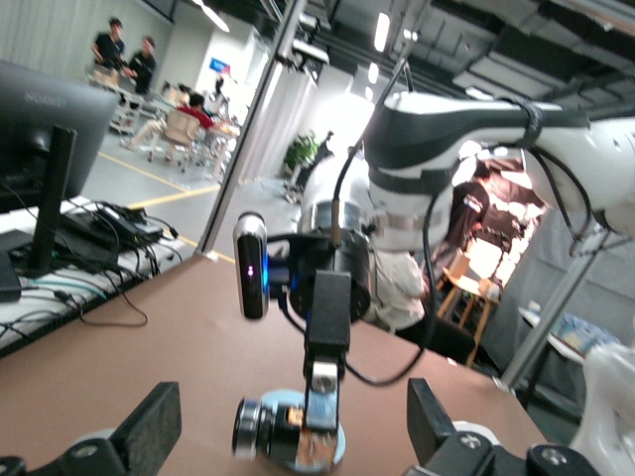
- Which lies at the greater depth: the spot at pixel (x=324, y=236) or the spot at pixel (x=214, y=445)? Answer in a sentence.
- In terms of distance to the camera, between the spot at pixel (x=324, y=236) and the spot at pixel (x=214, y=445) the larger belongs to the spot at pixel (x=214, y=445).
- what is distance of the spot at pixel (x=116, y=280) to the camera
Answer in millimetres. Answer in a sentence.
- From the viewpoint of this photo, the spot at pixel (x=116, y=280) is 1007 mm away.
- In this image, which is closer: the spot at pixel (x=495, y=386) or the spot at pixel (x=91, y=417)? Answer in a sentence.
- Between the spot at pixel (x=495, y=386) and the spot at pixel (x=91, y=417), the one more in the foreground is the spot at pixel (x=91, y=417).
- Kindly provide the distance between the spot at pixel (x=436, y=390) and the spot at pixel (x=91, y=417). Answer in millimetres. Answer in a sentence.
- Measured point to point, the spot at pixel (x=436, y=390) and the spot at pixel (x=91, y=417) are 903 mm apart.
- What's the depth to the spot at pixel (x=190, y=295)? Answer in millimetres. Answer in a sentence.
- The camera sees the spot at pixel (x=190, y=295) at a depth of 1072 mm.
- What's the z-distance of the spot at pixel (x=436, y=390) from the camera? Answer in millimetres. Answer in a sentence.
- The spot at pixel (x=436, y=390) sits 1137 mm from the camera.
